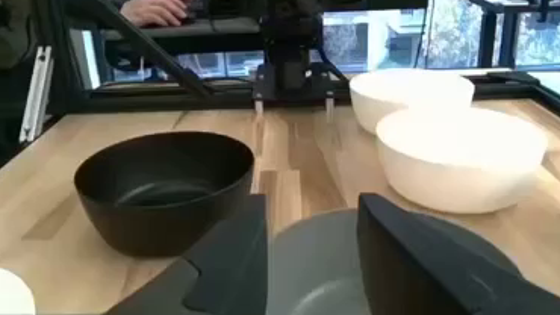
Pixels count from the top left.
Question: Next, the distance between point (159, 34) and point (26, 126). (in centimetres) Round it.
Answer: They're about 46cm apart.

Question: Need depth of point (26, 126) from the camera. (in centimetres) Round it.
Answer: It's 69cm away.

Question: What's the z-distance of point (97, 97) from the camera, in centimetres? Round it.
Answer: About 81cm.

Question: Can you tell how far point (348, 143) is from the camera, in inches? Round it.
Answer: Its depth is about 25in.

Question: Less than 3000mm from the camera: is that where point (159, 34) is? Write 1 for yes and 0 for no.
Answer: 1

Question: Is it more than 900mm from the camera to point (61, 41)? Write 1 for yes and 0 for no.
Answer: 0

